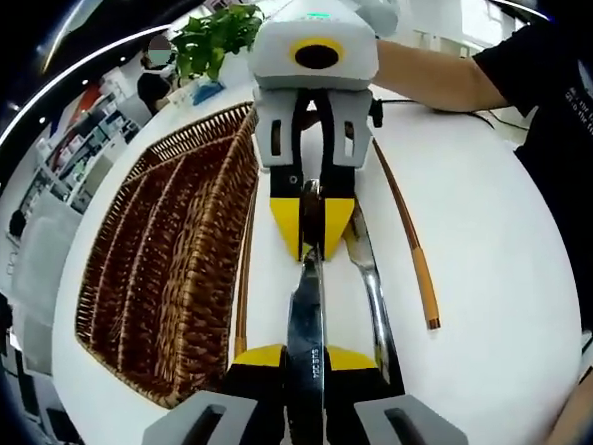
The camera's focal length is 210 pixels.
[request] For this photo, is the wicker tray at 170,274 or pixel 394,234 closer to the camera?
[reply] pixel 394,234
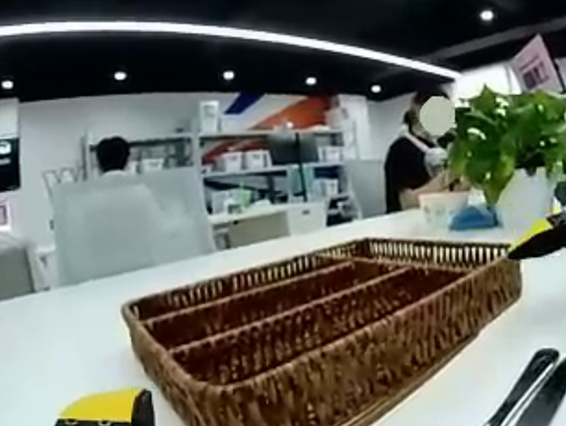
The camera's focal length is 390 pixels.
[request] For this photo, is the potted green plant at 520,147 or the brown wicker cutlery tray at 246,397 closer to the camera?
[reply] brown wicker cutlery tray
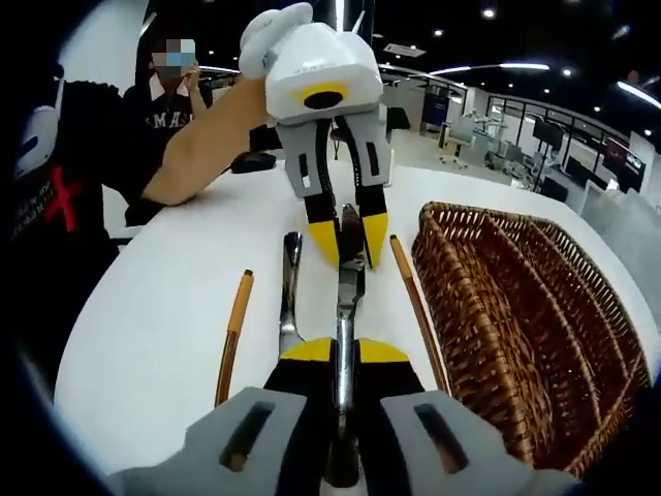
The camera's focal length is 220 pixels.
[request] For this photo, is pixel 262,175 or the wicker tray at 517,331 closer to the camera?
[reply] wicker tray at 517,331
